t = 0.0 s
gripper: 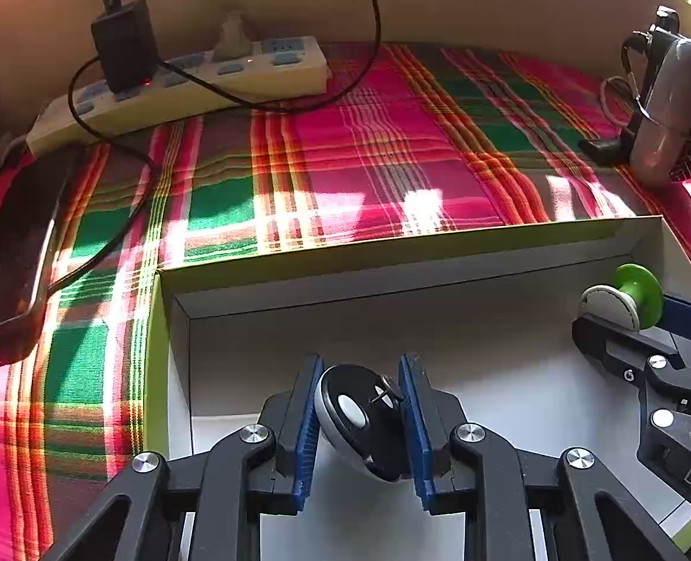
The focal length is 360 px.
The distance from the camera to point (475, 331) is 140 mm.
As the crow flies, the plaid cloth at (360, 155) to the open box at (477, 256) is 103 mm.
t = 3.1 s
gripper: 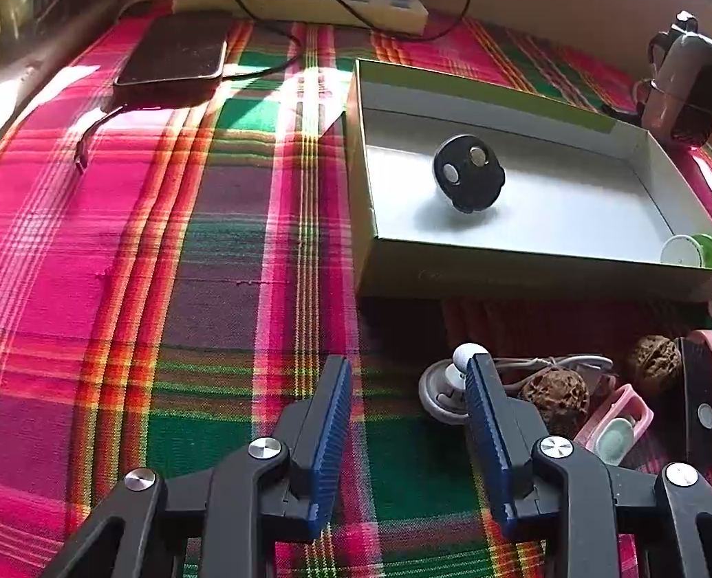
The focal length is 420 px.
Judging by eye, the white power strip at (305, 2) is 331 mm from the camera.
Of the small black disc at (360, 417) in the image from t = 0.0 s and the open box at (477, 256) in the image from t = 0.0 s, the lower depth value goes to the small black disc.
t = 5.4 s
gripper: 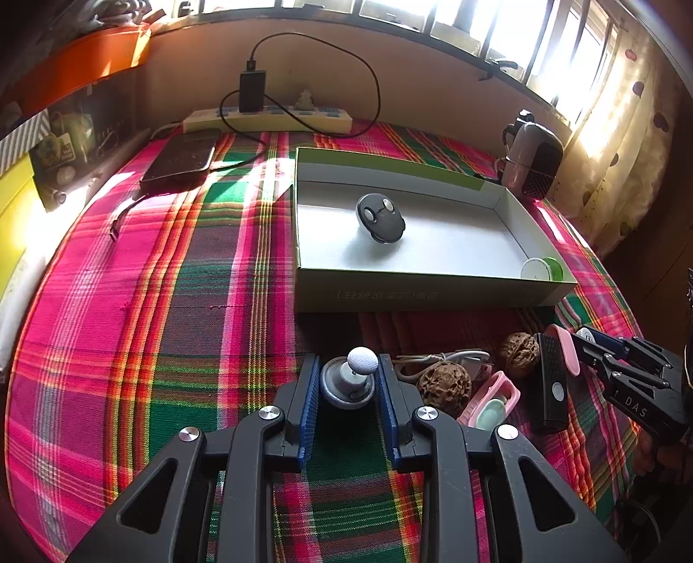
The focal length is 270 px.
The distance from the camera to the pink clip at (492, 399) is 111 mm.
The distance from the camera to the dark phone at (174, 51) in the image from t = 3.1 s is 251 mm.
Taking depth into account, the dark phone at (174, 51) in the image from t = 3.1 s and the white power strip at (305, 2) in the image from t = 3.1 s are 152 mm apart.
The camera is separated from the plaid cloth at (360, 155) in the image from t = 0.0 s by 205 mm.
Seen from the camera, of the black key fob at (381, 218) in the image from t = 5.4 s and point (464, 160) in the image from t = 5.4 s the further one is point (464, 160) in the image from t = 5.4 s.
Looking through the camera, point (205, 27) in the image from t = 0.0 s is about 269 mm away.
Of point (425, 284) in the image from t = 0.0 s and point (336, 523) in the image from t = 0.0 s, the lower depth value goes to point (336, 523) in the image from t = 0.0 s.
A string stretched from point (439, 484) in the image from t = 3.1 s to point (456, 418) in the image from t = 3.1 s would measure 24 mm.
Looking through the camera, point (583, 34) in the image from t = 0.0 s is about 316 mm away.
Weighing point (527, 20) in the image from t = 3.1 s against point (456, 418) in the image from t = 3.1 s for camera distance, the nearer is point (456, 418) in the image from t = 3.1 s.
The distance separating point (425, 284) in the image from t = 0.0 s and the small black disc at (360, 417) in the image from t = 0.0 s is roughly 70 mm.
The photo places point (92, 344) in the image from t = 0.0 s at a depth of 132 mm.
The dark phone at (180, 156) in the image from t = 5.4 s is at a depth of 219 mm.
